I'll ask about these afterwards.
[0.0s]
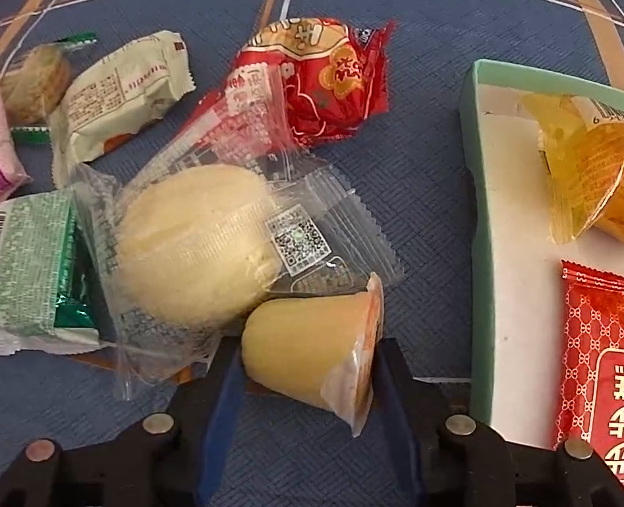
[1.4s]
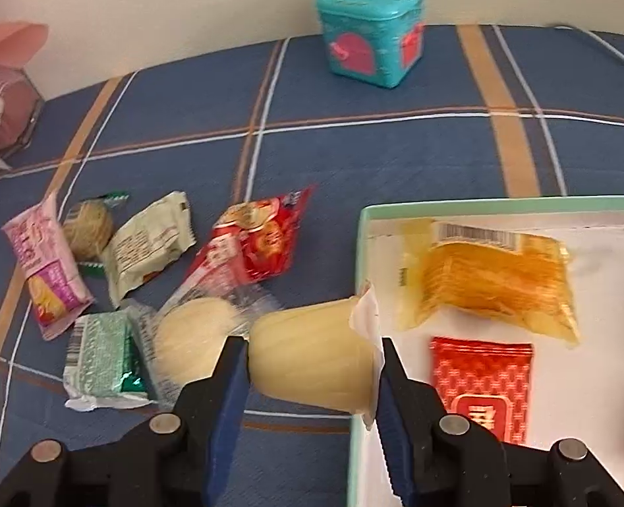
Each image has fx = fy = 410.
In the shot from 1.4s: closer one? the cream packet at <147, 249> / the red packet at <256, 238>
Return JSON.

{"value": "red packet"}

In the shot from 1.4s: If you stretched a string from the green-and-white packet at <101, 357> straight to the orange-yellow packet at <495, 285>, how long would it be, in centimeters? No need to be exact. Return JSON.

{"value_cm": 23}

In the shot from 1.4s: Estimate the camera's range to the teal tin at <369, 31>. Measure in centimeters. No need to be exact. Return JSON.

{"value_cm": 28}

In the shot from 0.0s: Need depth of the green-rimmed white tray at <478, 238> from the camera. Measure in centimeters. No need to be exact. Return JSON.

{"value_cm": 13}

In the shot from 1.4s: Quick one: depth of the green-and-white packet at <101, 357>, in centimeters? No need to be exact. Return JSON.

{"value_cm": 23}

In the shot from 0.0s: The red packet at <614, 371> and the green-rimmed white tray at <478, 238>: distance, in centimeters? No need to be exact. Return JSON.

{"value_cm": 7}

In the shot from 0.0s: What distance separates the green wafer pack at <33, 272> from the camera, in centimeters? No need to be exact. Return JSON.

{"value_cm": 12}

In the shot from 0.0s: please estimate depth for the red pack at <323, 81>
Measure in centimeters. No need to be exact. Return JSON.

{"value_cm": 12}

